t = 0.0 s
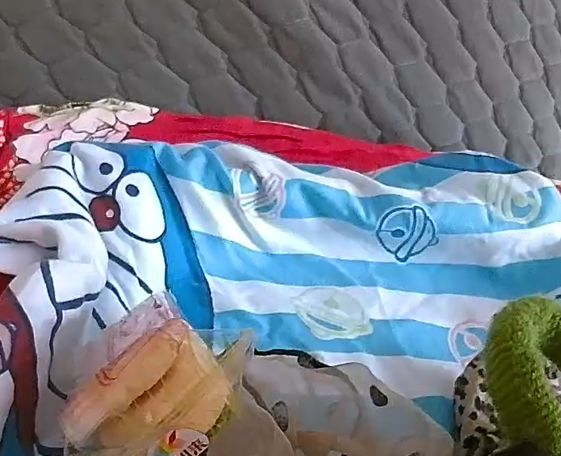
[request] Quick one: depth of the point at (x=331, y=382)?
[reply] 0.13 m
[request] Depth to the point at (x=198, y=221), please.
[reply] 0.23 m
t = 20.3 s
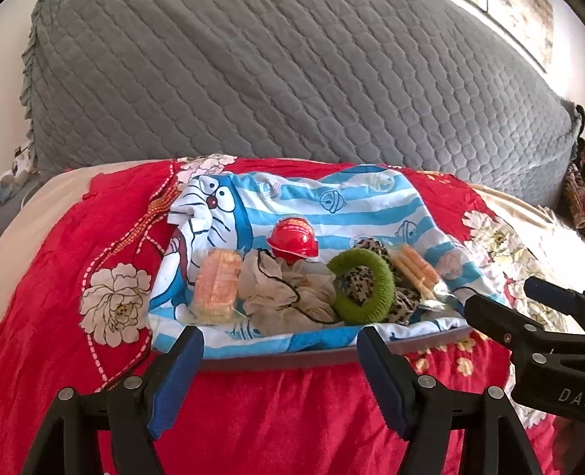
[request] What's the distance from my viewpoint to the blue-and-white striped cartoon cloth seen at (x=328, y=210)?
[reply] 0.34 m
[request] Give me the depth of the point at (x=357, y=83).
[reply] 0.48 m
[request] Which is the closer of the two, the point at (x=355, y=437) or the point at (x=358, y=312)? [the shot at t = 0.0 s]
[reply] the point at (x=355, y=437)
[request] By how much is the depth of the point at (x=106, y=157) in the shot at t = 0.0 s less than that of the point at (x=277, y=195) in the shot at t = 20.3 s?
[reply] 0.11 m
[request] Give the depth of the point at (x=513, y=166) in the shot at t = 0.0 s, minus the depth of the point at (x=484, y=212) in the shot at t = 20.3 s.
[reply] -0.13 m
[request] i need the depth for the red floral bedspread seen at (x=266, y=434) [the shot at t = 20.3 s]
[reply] 0.15 m
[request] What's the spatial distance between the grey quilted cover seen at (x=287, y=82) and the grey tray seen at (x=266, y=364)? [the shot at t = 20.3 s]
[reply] 0.50 m
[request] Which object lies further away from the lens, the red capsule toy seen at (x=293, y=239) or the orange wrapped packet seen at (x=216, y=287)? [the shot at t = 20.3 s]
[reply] the red capsule toy
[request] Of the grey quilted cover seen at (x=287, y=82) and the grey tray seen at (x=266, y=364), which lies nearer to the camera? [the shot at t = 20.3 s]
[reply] the grey tray
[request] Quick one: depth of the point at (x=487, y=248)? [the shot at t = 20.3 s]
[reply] 0.32 m
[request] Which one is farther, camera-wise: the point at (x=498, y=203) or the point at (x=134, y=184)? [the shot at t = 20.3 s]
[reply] the point at (x=498, y=203)
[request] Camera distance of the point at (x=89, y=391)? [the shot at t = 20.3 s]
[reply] 0.13 m
